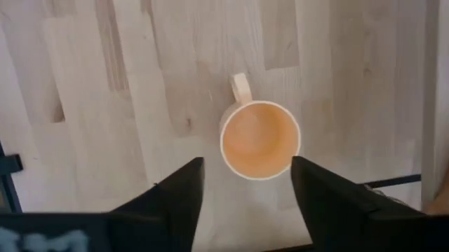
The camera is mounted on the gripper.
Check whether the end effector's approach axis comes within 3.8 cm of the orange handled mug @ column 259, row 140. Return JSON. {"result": false}
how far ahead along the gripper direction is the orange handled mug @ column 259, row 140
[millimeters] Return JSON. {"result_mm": 206}
